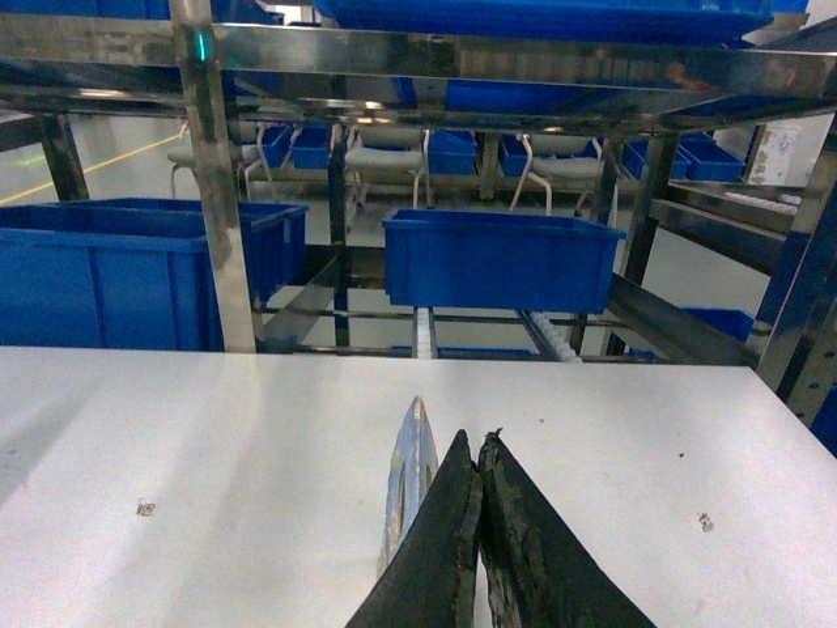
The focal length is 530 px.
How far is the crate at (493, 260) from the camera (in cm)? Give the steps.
Physical span ~ 44.8 cm
Endpoints: (386, 256), (611, 265)
Span in the image = sqrt((611 - 386)**2 + (265 - 256)**2) = 225 px
Distance = focal length * physical span / span in the image = 530 * 44.8 / 225 = 105.5 cm
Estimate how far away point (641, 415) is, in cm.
56.5
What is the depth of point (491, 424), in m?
0.540
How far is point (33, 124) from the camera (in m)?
1.199
